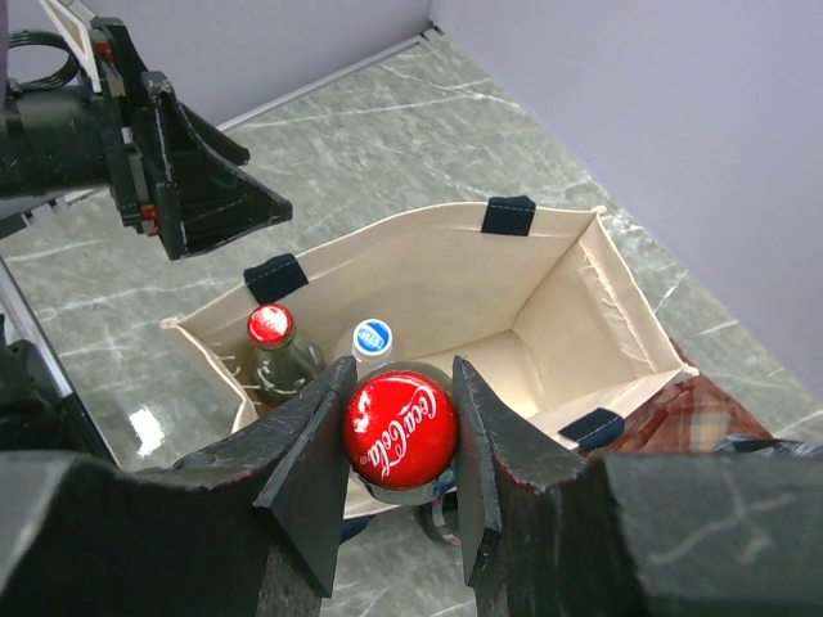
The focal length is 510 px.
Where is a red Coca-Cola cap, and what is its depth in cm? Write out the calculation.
Position in the image: (401, 431)
Endpoints: (343, 429), (458, 429)
Size in pixels = 458 - 343 = 115 px
Real size: about 2.0 cm
Depth = focal length * real size / size in pixels = 510 * 2.0 / 115 = 8.9 cm
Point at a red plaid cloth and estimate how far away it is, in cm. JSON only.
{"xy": [689, 417], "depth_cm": 57.3}
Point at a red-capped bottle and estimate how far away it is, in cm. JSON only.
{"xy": [287, 360], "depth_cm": 33.8}
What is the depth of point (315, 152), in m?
0.699
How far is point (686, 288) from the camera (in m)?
0.687
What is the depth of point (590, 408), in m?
0.369
